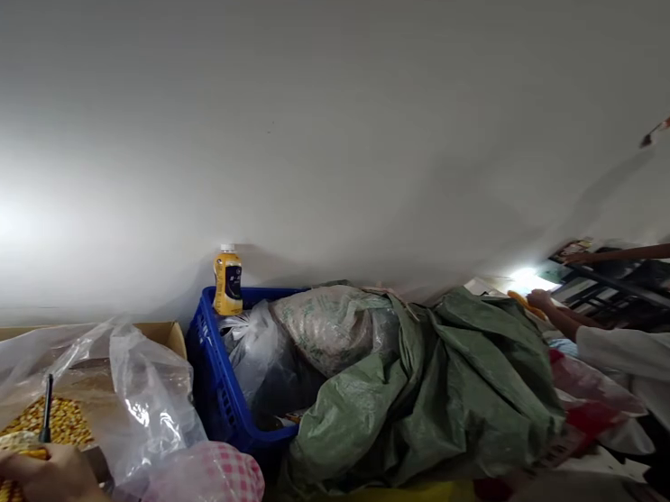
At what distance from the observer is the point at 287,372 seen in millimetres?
585

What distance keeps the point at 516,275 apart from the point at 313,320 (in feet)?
4.722

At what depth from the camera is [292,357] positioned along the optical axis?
2.033ft

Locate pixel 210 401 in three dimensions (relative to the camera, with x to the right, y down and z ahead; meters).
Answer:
(-0.253, 0.407, 0.509)

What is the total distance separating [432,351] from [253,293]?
48.8cm

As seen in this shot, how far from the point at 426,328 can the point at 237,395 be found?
410 mm

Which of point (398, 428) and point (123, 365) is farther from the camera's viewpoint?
point (398, 428)

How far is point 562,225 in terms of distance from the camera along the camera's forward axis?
1.688m

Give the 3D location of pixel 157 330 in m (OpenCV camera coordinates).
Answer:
(-0.439, 0.260, 0.622)

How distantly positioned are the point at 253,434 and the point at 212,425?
0.188 meters

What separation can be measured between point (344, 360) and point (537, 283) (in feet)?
5.176

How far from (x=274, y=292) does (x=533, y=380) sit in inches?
24.23

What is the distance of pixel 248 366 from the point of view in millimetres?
529

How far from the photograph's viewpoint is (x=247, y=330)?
1.930 ft

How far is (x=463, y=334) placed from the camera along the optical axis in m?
0.532

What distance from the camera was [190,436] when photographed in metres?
0.257

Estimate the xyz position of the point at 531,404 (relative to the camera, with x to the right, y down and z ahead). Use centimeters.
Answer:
(27.7, 29.2, 42.4)

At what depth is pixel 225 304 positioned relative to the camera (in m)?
0.603

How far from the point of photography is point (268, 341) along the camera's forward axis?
0.592 meters
